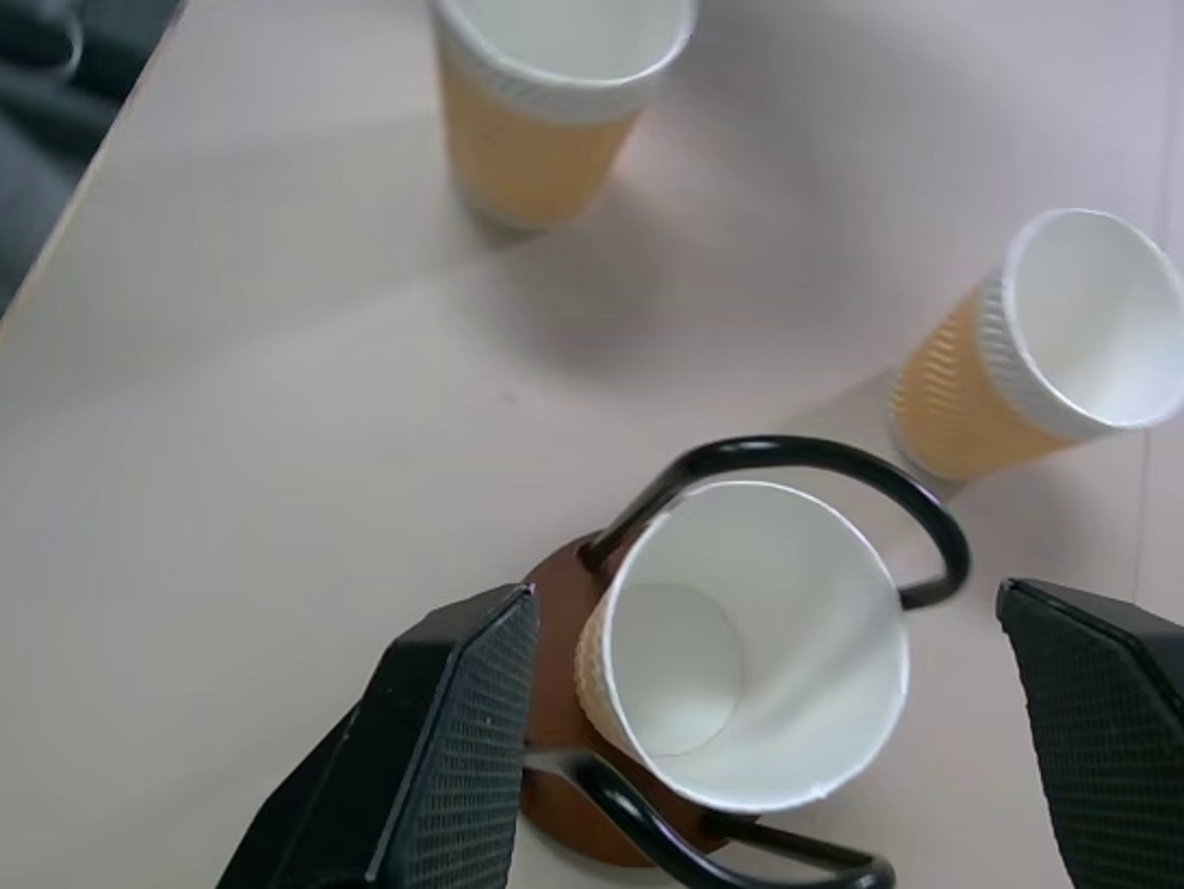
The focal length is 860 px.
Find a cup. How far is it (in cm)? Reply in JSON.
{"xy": [1072, 348], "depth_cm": 30.0}
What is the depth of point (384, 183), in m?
0.296
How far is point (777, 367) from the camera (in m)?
0.328
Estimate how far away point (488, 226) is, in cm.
30.4
